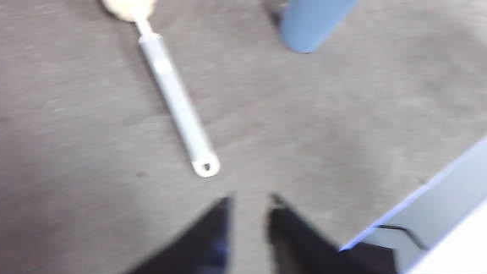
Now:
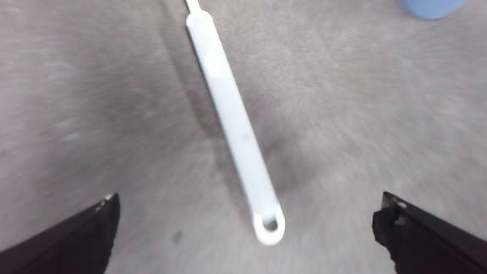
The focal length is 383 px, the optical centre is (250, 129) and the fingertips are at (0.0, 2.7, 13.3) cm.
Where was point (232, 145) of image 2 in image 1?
[178, 114]
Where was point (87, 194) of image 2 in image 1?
[73, 146]
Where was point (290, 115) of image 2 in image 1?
[214, 104]
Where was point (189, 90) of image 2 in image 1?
[142, 85]
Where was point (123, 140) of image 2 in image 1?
[97, 113]
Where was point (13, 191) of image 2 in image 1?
[15, 143]
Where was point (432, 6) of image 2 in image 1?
[303, 40]
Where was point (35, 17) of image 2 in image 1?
[25, 33]
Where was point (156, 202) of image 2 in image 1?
[124, 153]
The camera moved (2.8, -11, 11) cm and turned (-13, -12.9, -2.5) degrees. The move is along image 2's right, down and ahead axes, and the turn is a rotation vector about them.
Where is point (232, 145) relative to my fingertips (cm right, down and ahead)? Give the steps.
Same point in image 1: (178, 114)
Lens distortion: small
Without the rotation = (178, 114) rotated by (13, 12.9, 2.5) degrees = (267, 24)
Disparity in y = 24 - 145 = -121 px
Pixels from centre = 24 - 129 = -105 px
Depth = (focal length × move down - pixels from centre × move ahead) / disparity = (383 × (-11) - (-105) × 11) / (-121) = (-4213 - (-1155)) / (-121) = -3058 / (-121) = 25.3 cm
Right of the camera = (x - centre x) × depth / focal length = (232 - 250) × 25.3 / 383 = -1.2 cm
Down from the camera = (y - centre y) × depth / focal length = (145 - 129) × 25.3 / 383 = 1.1 cm
Offset = (right, down, depth) - fingertips = (-1.2, 1.1, 25.3) - (0.0, 2.7, 13.3) = (-1.2, -1.6, 12.0) cm
Between the fingers? no
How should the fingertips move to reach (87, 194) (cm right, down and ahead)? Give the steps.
Same point in image 1: (73, 146)
Lens distortion: small
Without the rotation = (73, 146) rotated by (13, 12.9, 2.5) degrees = (169, 54)
Disparity in y = 54 - 194 = -140 px
Pixels from centre = 54 - 129 = -75 px
Depth = (focal length × move down - pixels from centre × move ahead) / disparity = (383 × (-11) - (-75) × 11) / (-140) = (-4213 - (-825)) / (-140) = -3388 / (-140) = 24.2 cm
Right of the camera = (x - centre x) × depth / focal length = (87 - 250) × 24.2 / 383 = -10.3 cm
Down from the camera = (y - centre y) × depth / focal length = (194 - 129) × 24.2 / 383 = 4.1 cm
Offset = (right, down, depth) - fingertips = (-10.3, 4.1, 24.2) - (0.0, 2.7, 13.3) = (-10.3, 1.4, 10.9) cm
Between the fingers? no
